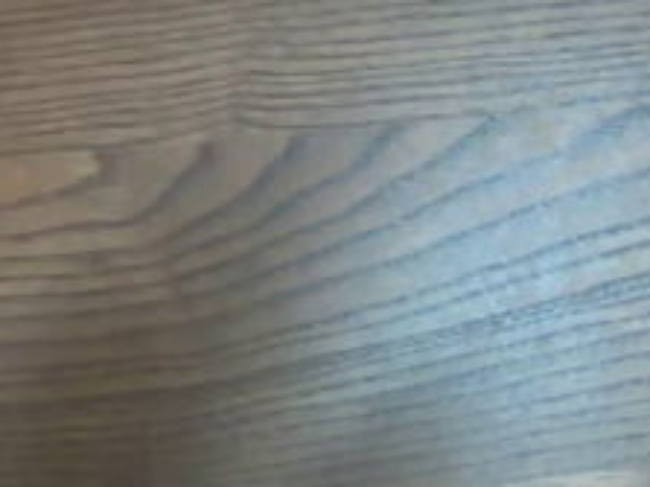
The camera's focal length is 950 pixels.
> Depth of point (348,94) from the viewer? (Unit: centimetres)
about 32.1 cm
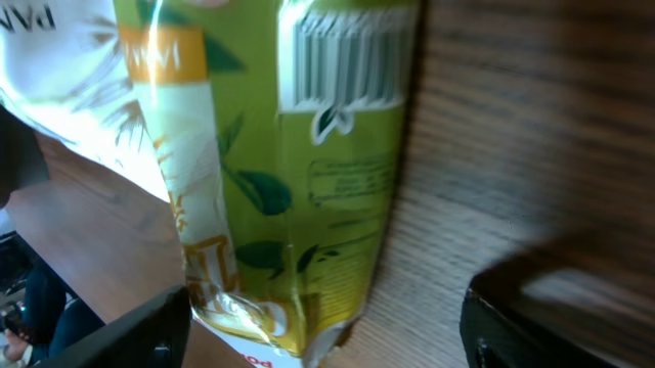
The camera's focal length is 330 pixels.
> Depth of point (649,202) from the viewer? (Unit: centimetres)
about 6.6 cm
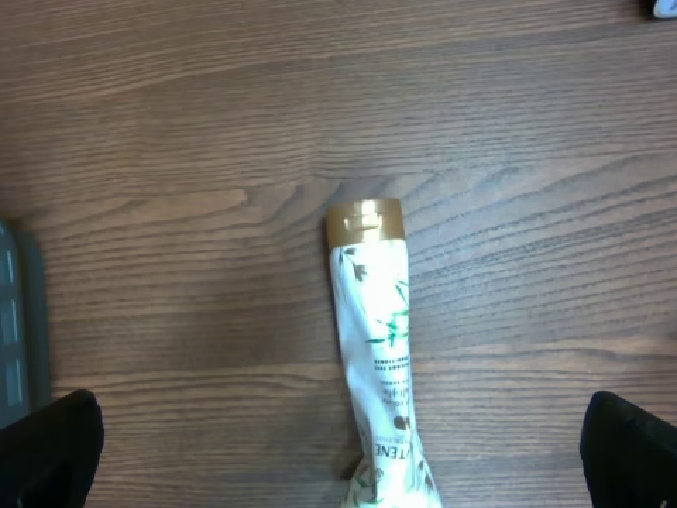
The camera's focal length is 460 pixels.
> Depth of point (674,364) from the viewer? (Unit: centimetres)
about 29.8 cm
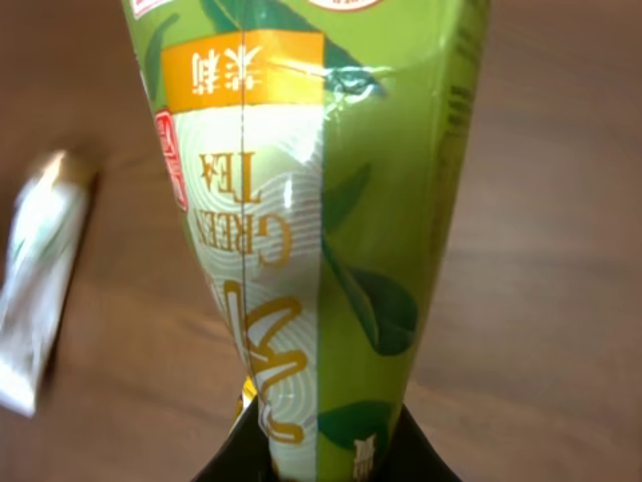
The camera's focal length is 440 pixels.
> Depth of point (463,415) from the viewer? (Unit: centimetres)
about 31.2 cm
